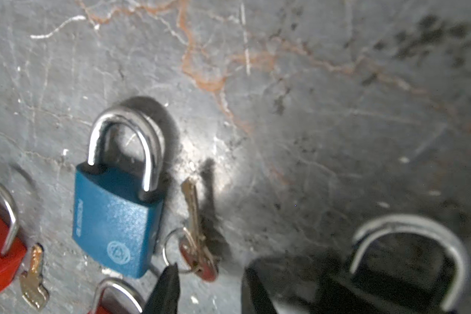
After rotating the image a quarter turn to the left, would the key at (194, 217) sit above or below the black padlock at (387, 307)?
below

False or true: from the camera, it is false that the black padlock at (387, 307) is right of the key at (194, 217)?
false

